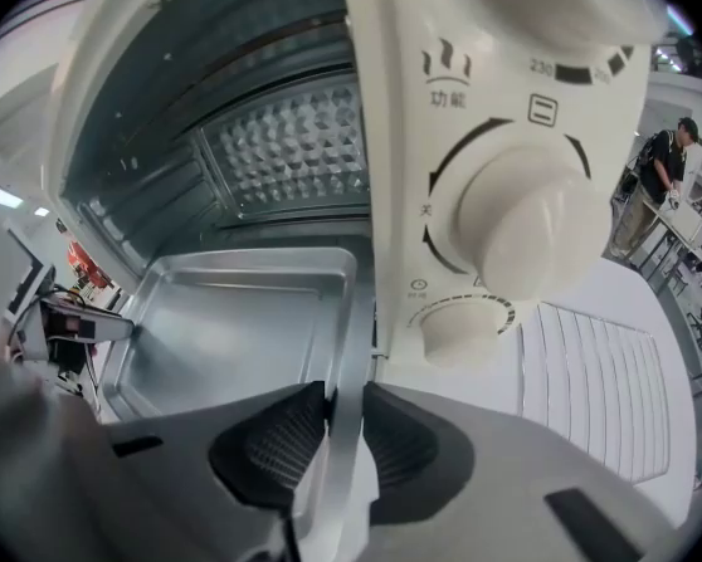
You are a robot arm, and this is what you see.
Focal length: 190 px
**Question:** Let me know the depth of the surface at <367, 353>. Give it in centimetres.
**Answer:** 11.0

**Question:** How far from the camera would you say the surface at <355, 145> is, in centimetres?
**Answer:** 23.9

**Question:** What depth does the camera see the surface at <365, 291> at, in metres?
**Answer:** 0.126

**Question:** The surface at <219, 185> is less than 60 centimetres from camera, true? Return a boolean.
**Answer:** True

